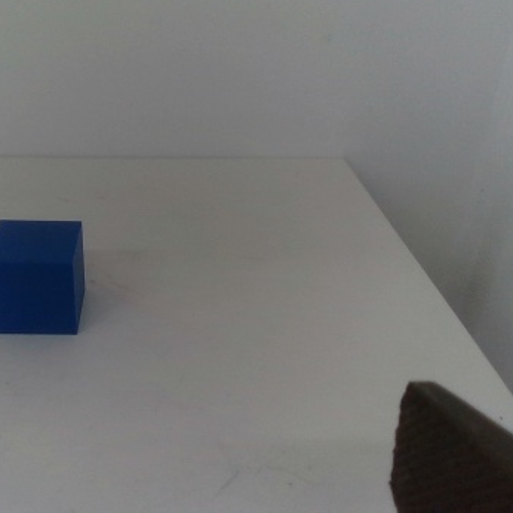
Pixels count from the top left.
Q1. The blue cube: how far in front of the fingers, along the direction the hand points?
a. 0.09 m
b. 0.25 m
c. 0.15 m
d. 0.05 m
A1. b.

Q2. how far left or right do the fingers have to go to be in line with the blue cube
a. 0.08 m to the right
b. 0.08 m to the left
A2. b.

